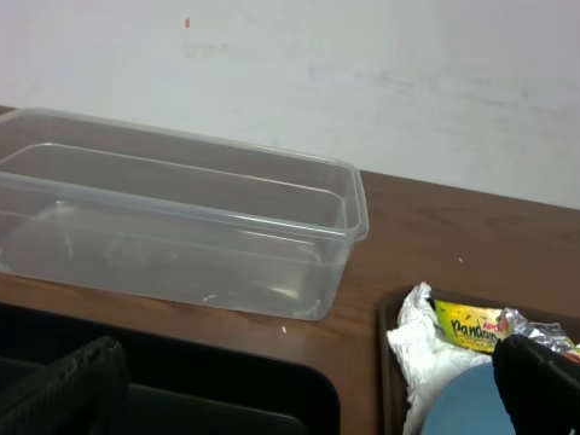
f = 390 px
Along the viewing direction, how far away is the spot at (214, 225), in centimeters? 27.7 centimeters
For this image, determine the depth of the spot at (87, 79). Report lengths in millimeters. 581 millimeters
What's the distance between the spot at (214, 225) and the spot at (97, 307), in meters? 0.120 meters
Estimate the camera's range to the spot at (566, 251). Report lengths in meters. 0.492 meters
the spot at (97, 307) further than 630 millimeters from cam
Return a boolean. false
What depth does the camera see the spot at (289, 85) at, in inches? 22.1 inches
